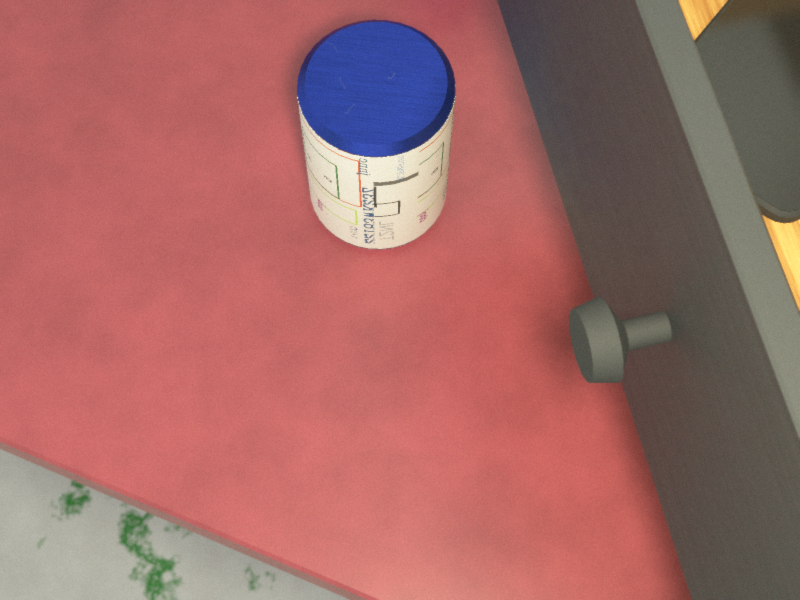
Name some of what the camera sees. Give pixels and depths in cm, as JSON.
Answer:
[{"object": "can", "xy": [377, 131], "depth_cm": 56.2}]

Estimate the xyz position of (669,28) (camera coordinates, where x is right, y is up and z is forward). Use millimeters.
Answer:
(76, 76, 348)

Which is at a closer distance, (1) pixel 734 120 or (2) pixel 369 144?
(1) pixel 734 120

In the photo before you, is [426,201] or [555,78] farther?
[426,201]

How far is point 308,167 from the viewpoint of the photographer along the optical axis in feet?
2.040

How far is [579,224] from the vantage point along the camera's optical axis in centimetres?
46.9

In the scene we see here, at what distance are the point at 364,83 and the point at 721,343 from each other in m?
0.275

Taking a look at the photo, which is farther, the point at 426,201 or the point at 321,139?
the point at 426,201

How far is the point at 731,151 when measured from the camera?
1.092 ft

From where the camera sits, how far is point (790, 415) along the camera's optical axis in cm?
30.6

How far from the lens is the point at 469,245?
66.2 cm

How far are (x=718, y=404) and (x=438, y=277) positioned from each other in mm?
309

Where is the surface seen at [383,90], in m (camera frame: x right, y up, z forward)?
(-0.008, 0.097, 0.570)

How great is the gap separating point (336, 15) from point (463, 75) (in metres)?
0.083

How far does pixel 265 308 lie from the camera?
0.648m

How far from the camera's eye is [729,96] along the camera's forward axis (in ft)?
1.625

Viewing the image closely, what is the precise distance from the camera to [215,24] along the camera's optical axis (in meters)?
0.714

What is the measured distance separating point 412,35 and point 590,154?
6.96 inches
